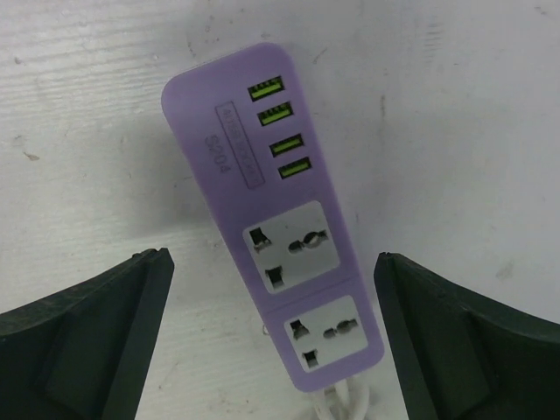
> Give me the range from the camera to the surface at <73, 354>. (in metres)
0.081 m
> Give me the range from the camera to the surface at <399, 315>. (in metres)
0.120 m
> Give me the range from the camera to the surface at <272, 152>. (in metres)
0.138 m
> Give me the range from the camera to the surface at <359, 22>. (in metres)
0.160 m
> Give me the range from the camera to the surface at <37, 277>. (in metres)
0.172 m
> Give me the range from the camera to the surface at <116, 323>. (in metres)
0.103 m
